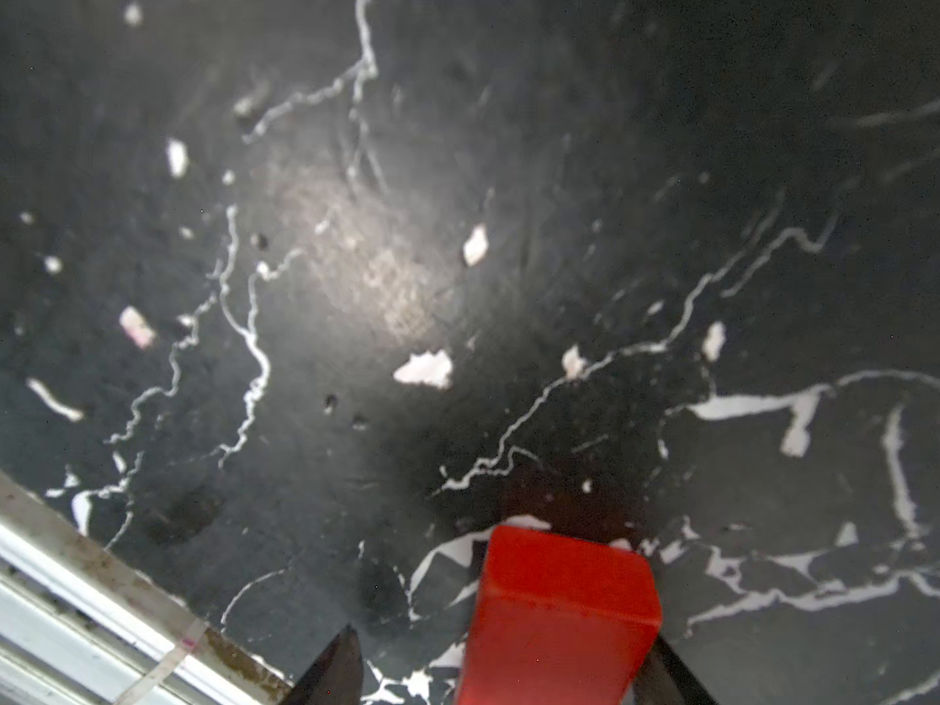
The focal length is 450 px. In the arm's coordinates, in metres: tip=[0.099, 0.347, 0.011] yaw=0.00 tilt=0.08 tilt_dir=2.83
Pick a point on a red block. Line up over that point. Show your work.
Red block: at (552, 650)
Spot straight below the gripper: (501, 653)
Offset right in the picture ≈ 0.010 m
Offset up in the picture ≈ 0.018 m
Picture right, in the arm's axes = (cos(yaw), sin(yaw)) = (cos(0.00), sin(0.00)) = (1.000, 0.000)
Picture up, in the arm's axes = (-sin(yaw), cos(yaw)) = (0.000, 1.000)
Move = offset right × picture right + offset up × picture up = 0.010 × (1.000, 0.000) + 0.018 × (0.000, 1.000) = (0.010, 0.018) m
Goal = tip + move = (0.099, 0.347) + (0.010, 0.018) = (0.109, 0.365) m
Distance to move = √(0.010² + 0.018²) = 0.021 m
Lined up before moving (within 0.02 m)? 0.021 ≥ 0.02, so no
